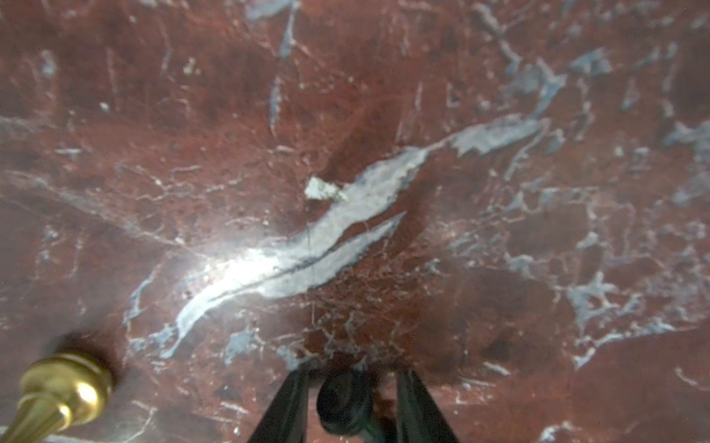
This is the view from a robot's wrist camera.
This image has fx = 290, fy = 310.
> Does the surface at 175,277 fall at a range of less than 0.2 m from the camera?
yes
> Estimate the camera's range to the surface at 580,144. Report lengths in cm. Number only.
7.2
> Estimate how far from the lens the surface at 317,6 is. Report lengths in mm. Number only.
62
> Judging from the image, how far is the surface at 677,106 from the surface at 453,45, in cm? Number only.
5.5
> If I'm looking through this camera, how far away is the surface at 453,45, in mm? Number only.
64
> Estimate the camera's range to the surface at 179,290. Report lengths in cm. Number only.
8.8
